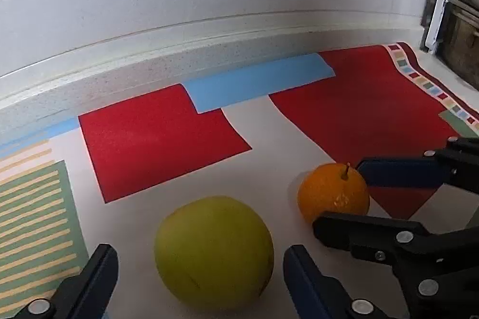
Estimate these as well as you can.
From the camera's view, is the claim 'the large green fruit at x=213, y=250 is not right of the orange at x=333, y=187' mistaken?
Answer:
No.
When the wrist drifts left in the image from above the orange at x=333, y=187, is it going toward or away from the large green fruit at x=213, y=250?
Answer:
Toward.
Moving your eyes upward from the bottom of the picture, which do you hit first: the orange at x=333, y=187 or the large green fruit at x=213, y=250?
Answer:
The large green fruit.
